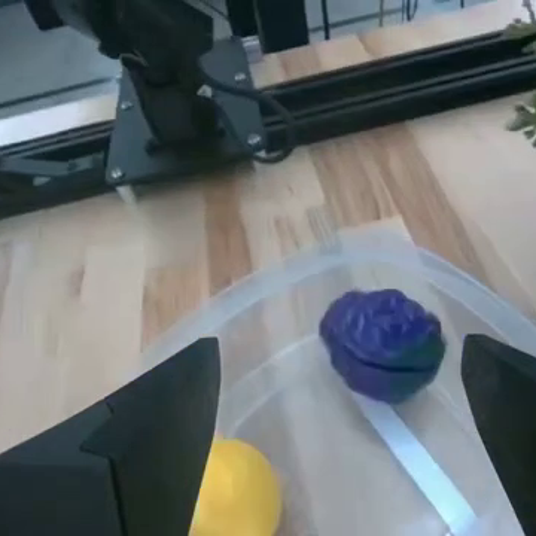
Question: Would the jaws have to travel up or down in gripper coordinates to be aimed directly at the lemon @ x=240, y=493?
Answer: down

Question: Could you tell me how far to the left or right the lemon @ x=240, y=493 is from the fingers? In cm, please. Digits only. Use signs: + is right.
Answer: -3.1

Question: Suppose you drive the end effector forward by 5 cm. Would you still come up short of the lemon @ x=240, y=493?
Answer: no

